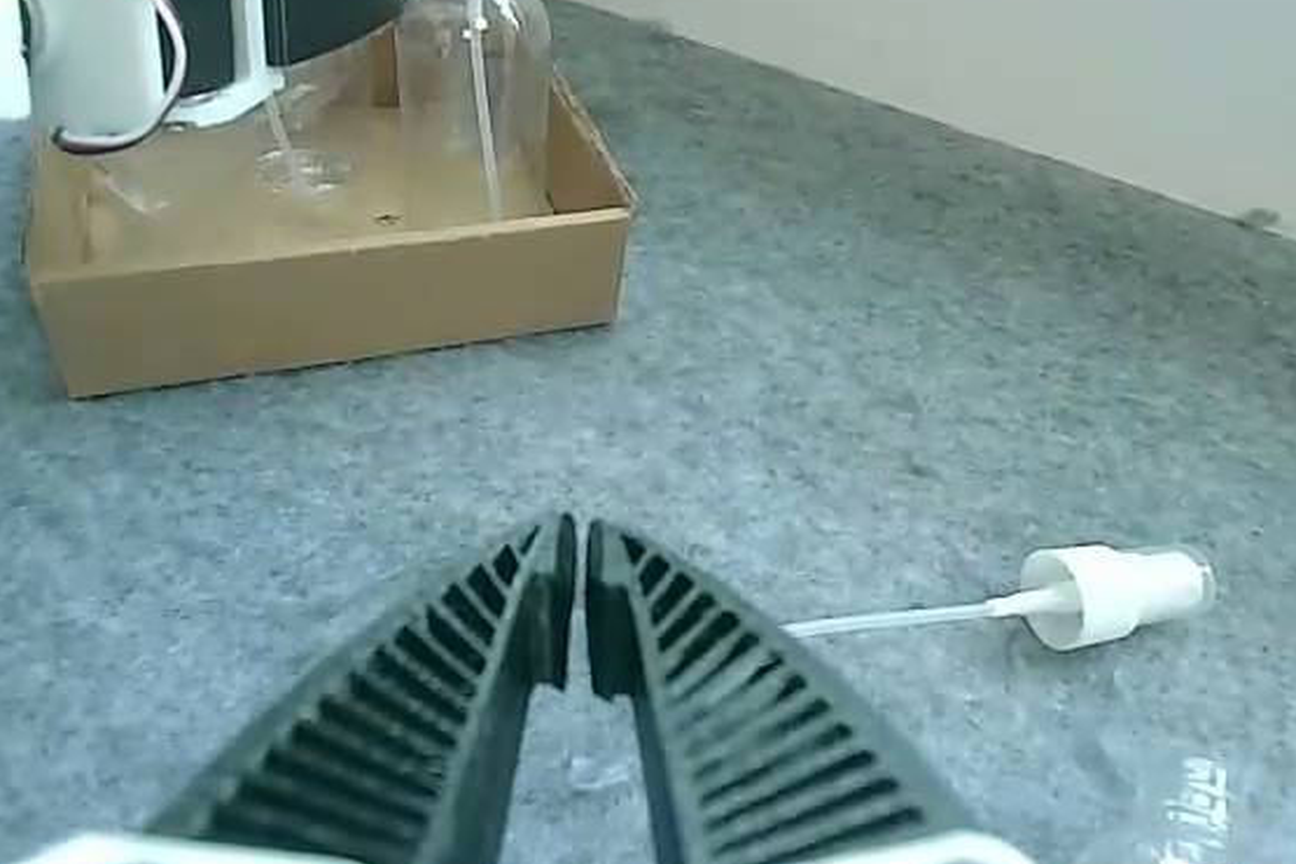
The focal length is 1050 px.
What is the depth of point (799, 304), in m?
0.341
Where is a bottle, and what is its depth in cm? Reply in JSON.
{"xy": [475, 24], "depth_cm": 27.3}
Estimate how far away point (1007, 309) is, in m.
0.353
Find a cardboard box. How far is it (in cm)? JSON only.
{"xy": [272, 281], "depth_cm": 26.7}
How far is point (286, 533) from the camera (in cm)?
25.0
